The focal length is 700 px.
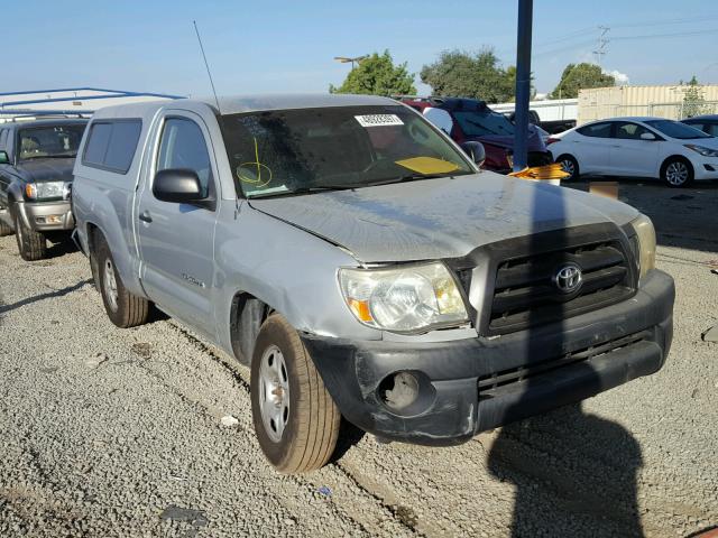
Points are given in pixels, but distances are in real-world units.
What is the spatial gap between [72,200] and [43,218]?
2.60 metres

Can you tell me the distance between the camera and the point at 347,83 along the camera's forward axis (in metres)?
57.2

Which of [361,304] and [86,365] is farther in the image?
[86,365]

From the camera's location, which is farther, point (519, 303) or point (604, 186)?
point (604, 186)

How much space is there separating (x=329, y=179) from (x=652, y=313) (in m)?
1.86

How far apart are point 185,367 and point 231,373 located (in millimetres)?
419

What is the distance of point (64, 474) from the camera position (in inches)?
138

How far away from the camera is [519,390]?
2.89 m

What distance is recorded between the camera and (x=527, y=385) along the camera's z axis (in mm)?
2926

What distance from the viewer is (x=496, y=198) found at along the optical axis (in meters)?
3.67

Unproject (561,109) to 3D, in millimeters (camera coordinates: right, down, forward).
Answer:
(15184, -11987, 52469)

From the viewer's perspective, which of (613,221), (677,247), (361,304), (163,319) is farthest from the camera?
(677,247)

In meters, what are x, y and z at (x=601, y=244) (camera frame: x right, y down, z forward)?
(1.13, -0.11, 3.25)

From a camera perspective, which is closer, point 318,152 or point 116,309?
point 318,152

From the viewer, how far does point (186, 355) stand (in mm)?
5238

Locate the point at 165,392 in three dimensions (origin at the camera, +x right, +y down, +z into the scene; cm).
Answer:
(-125, 80, 454)

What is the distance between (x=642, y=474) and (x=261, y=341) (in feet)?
6.20

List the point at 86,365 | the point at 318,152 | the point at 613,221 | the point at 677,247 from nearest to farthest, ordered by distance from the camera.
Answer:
the point at 613,221 < the point at 318,152 < the point at 86,365 < the point at 677,247

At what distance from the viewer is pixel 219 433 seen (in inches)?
154

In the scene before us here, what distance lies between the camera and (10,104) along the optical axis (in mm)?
26906

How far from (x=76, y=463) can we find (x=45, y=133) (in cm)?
780

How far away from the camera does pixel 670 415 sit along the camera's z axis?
383 cm

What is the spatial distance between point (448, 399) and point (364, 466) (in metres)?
0.91
